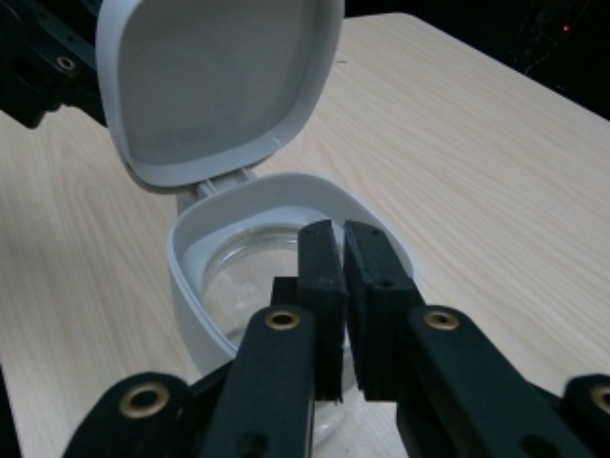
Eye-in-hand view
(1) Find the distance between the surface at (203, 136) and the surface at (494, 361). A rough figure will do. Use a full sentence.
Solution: The estimated distance from the surface at (494, 361) to the surface at (203, 136) is 13 centimeters.
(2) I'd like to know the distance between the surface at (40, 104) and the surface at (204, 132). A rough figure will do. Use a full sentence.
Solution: From the surface at (40, 104) to the surface at (204, 132) it is 6 centimeters.
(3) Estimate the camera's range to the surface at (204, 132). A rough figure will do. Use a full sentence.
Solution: The camera is separated from the surface at (204, 132) by 16 centimeters.
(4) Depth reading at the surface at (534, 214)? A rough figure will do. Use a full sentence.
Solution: The surface at (534, 214) is at a depth of 33 centimeters.
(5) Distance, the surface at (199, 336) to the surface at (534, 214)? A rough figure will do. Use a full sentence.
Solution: The estimated distance from the surface at (534, 214) to the surface at (199, 336) is 31 centimeters.
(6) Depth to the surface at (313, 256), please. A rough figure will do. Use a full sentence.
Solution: The camera sees the surface at (313, 256) at a depth of 9 centimeters.
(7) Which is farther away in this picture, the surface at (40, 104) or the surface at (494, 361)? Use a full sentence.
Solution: Between the surface at (40, 104) and the surface at (494, 361), the greater distance from the camera belongs to the surface at (40, 104).
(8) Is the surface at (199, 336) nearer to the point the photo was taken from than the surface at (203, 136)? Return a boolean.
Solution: true
